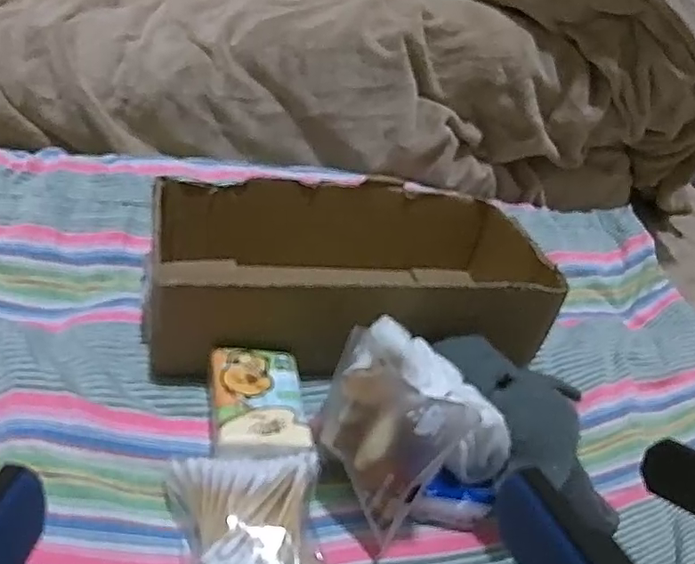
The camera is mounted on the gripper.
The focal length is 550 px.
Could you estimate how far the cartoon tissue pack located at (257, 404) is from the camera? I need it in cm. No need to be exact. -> It's 25 cm away.
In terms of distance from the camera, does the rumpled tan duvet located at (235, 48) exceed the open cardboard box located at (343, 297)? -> Yep
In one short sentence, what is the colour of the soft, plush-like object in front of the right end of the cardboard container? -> The plush-like object is grey.
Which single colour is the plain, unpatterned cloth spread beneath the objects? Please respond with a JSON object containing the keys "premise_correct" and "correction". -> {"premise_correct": false, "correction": "The cloth is not plain; it has multicoloured stripes, including pink, blue and green."}
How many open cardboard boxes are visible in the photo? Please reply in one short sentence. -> There is one open cardboard box visible.
